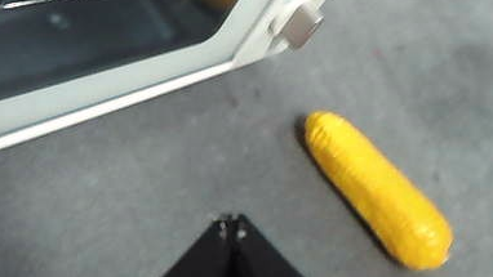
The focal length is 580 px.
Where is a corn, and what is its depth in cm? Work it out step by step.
Position in the image: (378, 187)
Edges: (308, 114), (442, 264)
Size in the image = sqrt((442 - 308)**2 + (264 - 114)**2) = 201 px
Physical size ~ 13.6 cm
Distance = focal length * physical size / size in the image = 580 * 13.6 / 201 = 39.2 cm
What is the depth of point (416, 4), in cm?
62.9
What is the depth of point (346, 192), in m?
0.41
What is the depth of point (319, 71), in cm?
49.8
